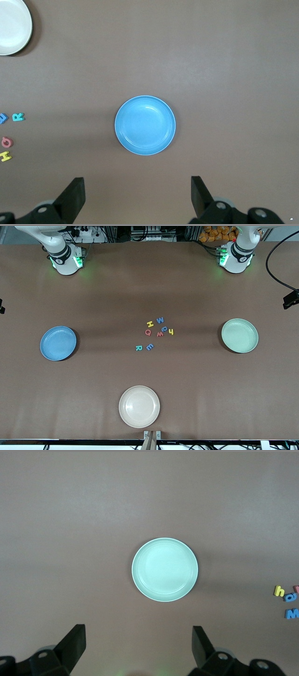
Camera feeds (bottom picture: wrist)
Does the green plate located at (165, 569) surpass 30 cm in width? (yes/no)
no
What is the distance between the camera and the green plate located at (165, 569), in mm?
About 565 mm.
